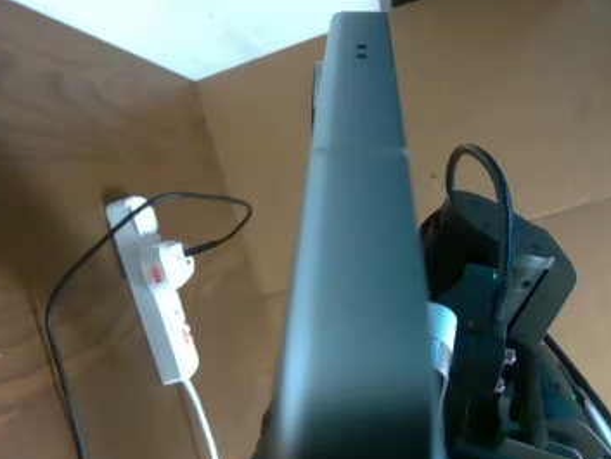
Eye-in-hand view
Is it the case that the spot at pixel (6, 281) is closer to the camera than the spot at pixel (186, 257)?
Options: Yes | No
Yes
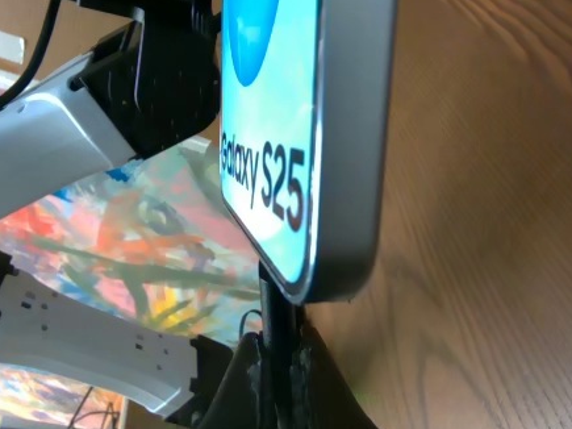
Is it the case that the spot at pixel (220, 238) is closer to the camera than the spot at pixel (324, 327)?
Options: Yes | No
No
